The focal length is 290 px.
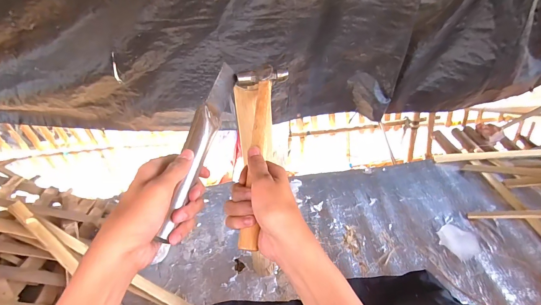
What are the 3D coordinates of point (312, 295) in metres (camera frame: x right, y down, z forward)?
(0.044, 0.148, 0.296)

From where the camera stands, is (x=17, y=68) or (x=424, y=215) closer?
(x=424, y=215)

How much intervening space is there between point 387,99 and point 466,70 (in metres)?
0.331

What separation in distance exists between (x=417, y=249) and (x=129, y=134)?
159.2cm

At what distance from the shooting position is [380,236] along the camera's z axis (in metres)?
0.803

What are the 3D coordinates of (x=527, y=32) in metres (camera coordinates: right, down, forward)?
(0.967, -0.452, 1.079)

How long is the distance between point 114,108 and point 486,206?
1543 mm

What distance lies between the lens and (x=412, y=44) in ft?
3.957

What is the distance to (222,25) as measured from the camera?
110.2cm

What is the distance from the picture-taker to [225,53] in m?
1.159

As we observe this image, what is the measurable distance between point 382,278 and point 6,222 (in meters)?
0.972

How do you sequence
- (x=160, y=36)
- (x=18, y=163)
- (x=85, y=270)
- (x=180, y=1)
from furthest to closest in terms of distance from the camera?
(x=18, y=163) → (x=160, y=36) → (x=180, y=1) → (x=85, y=270)

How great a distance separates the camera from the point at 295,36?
109.5 cm

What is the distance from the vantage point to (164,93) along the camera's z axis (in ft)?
4.227

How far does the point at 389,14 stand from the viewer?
3.496 ft

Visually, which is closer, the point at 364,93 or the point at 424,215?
the point at 424,215

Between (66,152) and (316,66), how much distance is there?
1.497 m

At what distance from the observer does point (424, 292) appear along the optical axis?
576mm

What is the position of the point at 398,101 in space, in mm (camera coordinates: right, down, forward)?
(623, -247, 1394)

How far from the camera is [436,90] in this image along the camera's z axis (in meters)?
1.355

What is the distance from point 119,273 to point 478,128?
1348 millimetres

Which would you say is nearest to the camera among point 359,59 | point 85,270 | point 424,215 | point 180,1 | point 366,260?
point 85,270

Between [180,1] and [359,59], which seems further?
[359,59]
